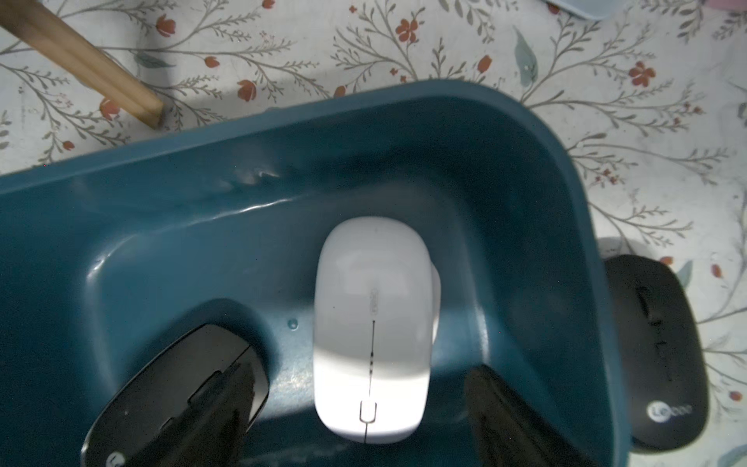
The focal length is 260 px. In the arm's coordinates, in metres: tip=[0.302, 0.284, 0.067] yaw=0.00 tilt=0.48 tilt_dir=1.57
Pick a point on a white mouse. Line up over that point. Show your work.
White mouse: at (377, 299)
Where the gripper would land: (363, 350)
Offset right in the image ≈ 0.006 m
Offset up in the image ≈ 0.022 m
Image right, in the arm's axes = (cos(yaw), sin(yaw)) = (cos(0.00), sin(0.00)) = (1.000, 0.000)
Image up, in the arm's axes = (-sin(yaw), cos(yaw)) = (0.000, 1.000)
Move = offset right × image right + offset up × image up = 0.006 × (1.000, 0.000) + 0.022 × (0.000, 1.000) = (0.006, 0.022) m
New position = tip + move = (0.302, 0.284) + (0.006, 0.022) = (0.308, 0.306) m
Length of the move = √(0.006² + 0.022²) = 0.023 m
Lined up to begin with (within 0.02 m)? 0.023 ≥ 0.02, so no
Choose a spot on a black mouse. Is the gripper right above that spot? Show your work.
Black mouse: at (665, 376)
Where the gripper would land: (363, 350)
Offset right in the image ≈ 0.145 m
Offset up in the image ≈ -0.014 m
Image right, in the arm's axes = (cos(yaw), sin(yaw)) = (cos(0.00), sin(0.00)) = (1.000, 0.000)
Image up, in the arm's axes = (-sin(yaw), cos(yaw)) = (0.000, 1.000)
Move = offset right × image right + offset up × image up = 0.145 × (1.000, 0.000) + (-0.014) × (0.000, 1.000) = (0.145, -0.014) m
New position = tip + move = (0.302, 0.284) + (0.145, -0.014) = (0.447, 0.270) m
Length of the move = √(0.145² + (-0.014)²) = 0.146 m
Lined up (within 0.02 m)? 0.146 ≥ 0.02, so no
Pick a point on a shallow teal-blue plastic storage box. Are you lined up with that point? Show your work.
Shallow teal-blue plastic storage box: at (156, 237)
Where the gripper would land: (363, 350)
Offset right in the image ≈ -0.116 m
Offset up in the image ≈ 0.047 m
Image right, in the arm's axes = (cos(yaw), sin(yaw)) = (cos(0.00), sin(0.00)) = (1.000, 0.000)
Image up, in the arm's axes = (-sin(yaw), cos(yaw)) = (0.000, 1.000)
Move = offset right × image right + offset up × image up = -0.116 × (1.000, 0.000) + 0.047 × (0.000, 1.000) = (-0.116, 0.047) m
New position = tip + move = (0.302, 0.284) + (-0.116, 0.047) = (0.186, 0.331) m
Length of the move = √((-0.116)² + 0.047²) = 0.125 m
Lined up (within 0.02 m)? 0.125 ≥ 0.02, so no
